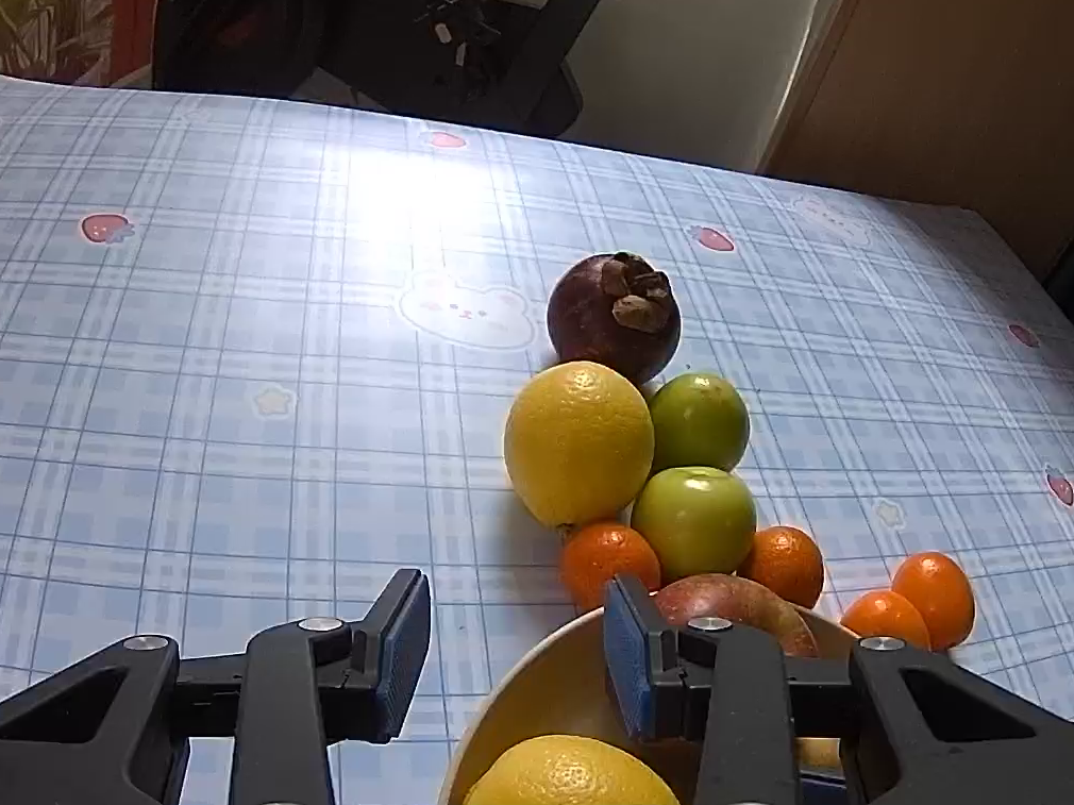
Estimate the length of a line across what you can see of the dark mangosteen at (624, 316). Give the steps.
Real size ≈ 5.9 cm
Endpoints: (551, 292), (680, 335)
Apparent size = sqrt((680 - 551)^2 + (335 - 292)^2) = 136 px
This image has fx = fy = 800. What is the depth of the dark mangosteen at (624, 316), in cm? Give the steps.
Distance from the camera = focal length * real size / apparent size = 800 * 5.9 / 136 = 34.7 cm
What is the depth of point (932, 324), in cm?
48.5
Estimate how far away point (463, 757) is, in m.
0.206
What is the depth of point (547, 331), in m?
0.356
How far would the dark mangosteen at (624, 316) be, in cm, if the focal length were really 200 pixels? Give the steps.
Distance from the camera = focal length * real size / apparent size = 200 * 5.9 / 136 = 8.7 cm
